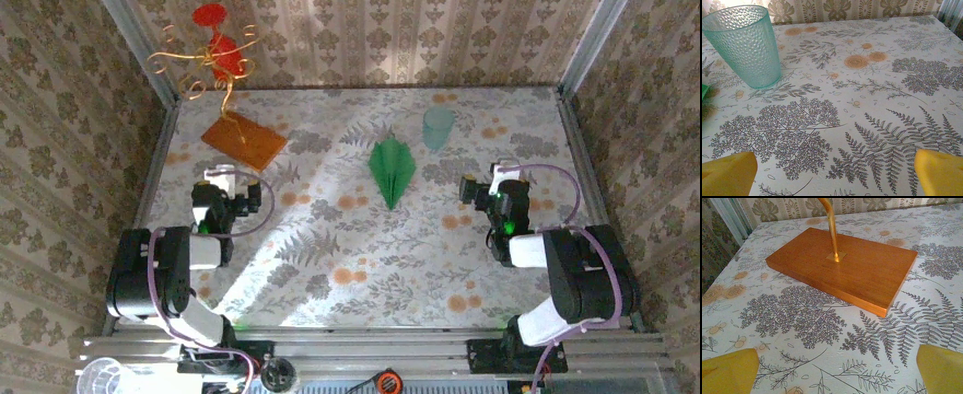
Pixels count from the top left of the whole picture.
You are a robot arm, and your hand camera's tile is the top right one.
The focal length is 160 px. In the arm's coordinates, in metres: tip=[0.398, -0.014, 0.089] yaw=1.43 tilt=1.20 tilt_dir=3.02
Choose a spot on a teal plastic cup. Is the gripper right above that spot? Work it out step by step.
Teal plastic cup: at (745, 45)
Where the gripper would land: (839, 191)
Gap right in the picture ≈ -0.102 m
Gap up in the picture ≈ 0.132 m
Picture right, in the arm's axes = (cos(yaw), sin(yaw)) = (cos(1.43), sin(1.43)) = (0.140, 0.990)
Picture up, in the arm's axes = (-sin(yaw), cos(yaw)) = (-0.990, 0.140)
Move = gap right × picture right + gap up × picture up = -0.102 × (0.140, 0.990) + 0.132 × (-0.990, 0.140) = (-0.145, -0.082) m
New position = tip + move = (0.398, -0.014) + (-0.145, -0.082) = (0.253, -0.096) m
Distance to move = √((-0.145)² + (-0.082)²) = 0.167 m
Lined up (within 0.02 m)? 0.167 ≥ 0.02, so no
